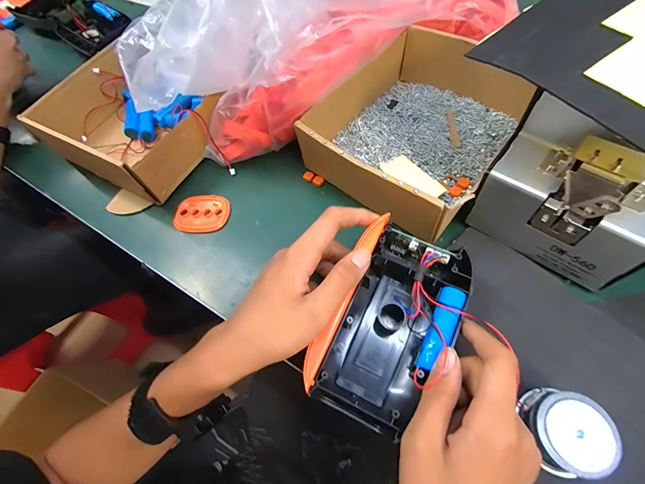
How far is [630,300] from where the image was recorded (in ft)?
0.916

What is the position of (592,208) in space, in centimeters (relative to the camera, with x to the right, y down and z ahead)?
(19.5, -2.4, 23.5)

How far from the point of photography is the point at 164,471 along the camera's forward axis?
39.7cm

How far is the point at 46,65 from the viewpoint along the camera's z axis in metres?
0.618

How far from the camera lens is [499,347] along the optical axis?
0.700 feet

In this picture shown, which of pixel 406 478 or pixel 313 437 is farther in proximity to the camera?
pixel 313 437

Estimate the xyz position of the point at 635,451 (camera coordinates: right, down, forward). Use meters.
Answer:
(0.222, 0.148, 0.230)

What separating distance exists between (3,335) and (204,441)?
0.472 m

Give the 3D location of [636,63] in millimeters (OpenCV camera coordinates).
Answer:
(201, -114, 208)

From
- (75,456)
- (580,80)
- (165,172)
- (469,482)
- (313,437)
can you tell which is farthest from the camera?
(313,437)

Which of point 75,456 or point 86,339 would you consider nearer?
point 75,456

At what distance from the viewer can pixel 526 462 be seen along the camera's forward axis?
0.192m

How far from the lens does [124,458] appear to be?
27.3 cm

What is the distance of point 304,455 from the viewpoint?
1.333 ft

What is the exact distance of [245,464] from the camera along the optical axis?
0.398 meters

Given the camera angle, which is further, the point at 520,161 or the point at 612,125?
the point at 520,161

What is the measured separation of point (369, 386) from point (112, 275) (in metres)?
0.602

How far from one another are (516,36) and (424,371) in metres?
0.253

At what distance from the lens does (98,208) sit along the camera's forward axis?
45.1 centimetres

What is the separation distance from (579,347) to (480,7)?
36.0 centimetres

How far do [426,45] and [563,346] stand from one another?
1.175ft

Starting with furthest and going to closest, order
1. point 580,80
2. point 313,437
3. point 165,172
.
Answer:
point 313,437, point 165,172, point 580,80
